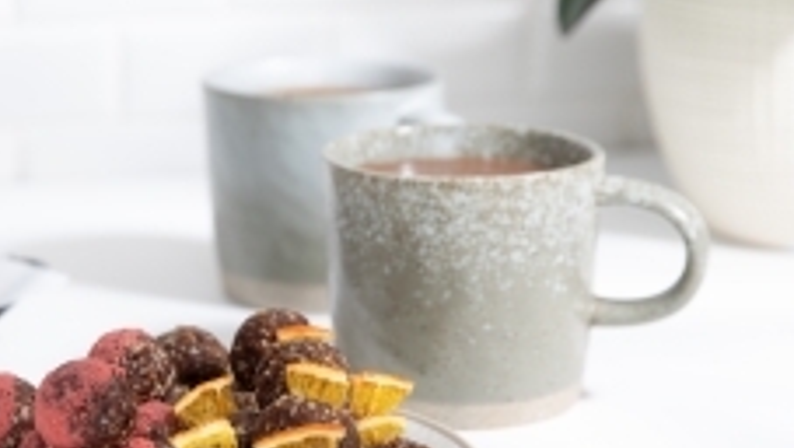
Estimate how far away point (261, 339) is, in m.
0.90
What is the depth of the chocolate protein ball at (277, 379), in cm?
86.8
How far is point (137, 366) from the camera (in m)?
0.85
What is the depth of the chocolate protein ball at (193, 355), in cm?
90.2
